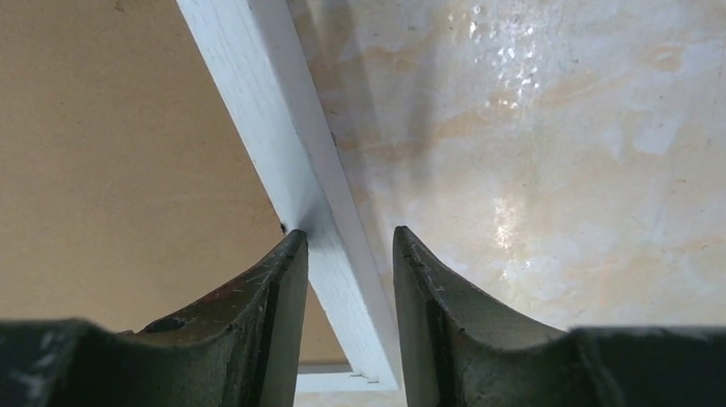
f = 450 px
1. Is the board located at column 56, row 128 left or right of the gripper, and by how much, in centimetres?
Left: 10 cm
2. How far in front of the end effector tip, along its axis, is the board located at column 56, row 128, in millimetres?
28 mm
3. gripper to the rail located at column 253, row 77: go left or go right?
Left
